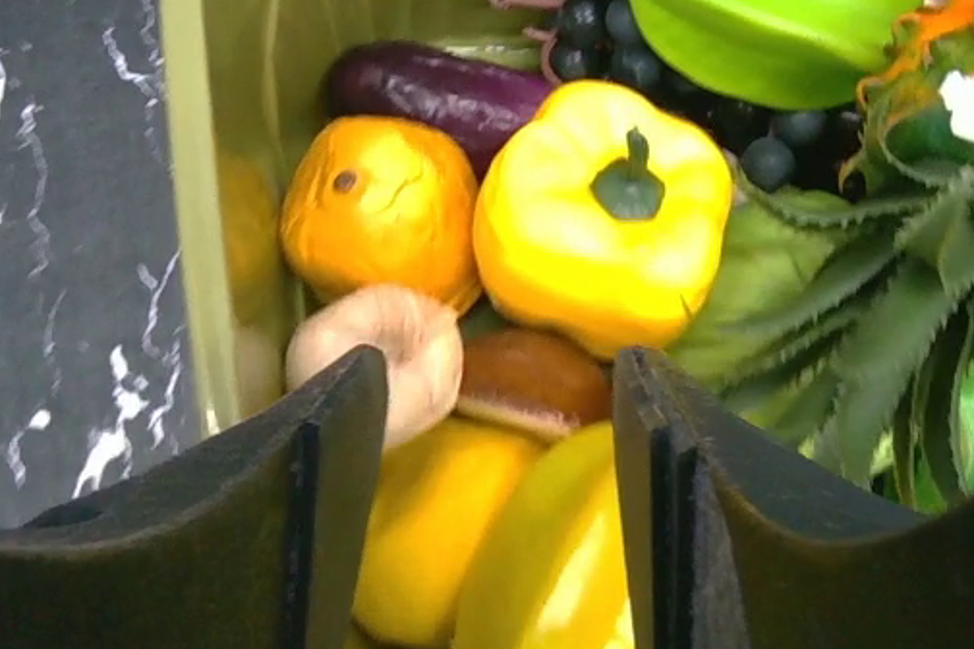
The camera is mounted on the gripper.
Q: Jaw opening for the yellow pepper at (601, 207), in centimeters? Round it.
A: 7 centimeters
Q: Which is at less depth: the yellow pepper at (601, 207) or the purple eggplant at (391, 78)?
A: The yellow pepper
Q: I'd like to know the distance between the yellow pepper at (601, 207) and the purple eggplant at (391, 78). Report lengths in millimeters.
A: 95 millimeters
